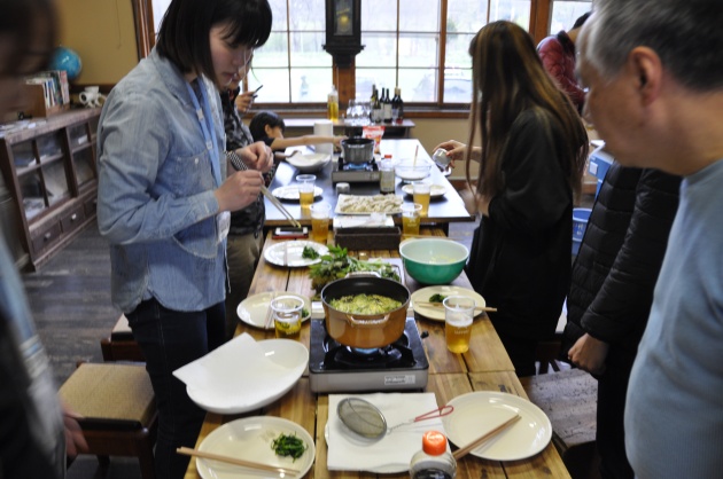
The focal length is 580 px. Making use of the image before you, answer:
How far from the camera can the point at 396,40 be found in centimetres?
597

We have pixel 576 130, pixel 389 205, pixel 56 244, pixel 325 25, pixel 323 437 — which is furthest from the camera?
pixel 325 25

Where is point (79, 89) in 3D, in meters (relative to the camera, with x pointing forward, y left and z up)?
(5.70, 2.77, 1.47)

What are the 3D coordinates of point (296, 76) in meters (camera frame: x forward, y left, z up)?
(6.06, 0.68, 1.71)

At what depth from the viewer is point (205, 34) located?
1522mm

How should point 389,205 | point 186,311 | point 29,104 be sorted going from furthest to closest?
point 389,205 → point 186,311 → point 29,104

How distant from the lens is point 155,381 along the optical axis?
5.51 ft

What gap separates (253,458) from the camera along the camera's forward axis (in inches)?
46.2

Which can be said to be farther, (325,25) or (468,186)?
(325,25)

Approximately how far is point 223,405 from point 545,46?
12.5ft

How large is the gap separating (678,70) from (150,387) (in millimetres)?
1839

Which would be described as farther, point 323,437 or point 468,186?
point 468,186

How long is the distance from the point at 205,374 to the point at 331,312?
327 mm

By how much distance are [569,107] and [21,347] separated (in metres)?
1.89

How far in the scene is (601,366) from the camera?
5.49 ft

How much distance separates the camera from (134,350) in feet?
7.70

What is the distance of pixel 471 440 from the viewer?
4.01 feet

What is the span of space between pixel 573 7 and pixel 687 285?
5826 mm

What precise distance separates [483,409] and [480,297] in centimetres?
55

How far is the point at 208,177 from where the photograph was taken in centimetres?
167

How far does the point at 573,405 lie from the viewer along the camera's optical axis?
1903mm

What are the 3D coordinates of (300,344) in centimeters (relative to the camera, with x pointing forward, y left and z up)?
(150, 16, -27)

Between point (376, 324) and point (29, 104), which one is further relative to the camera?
point (376, 324)
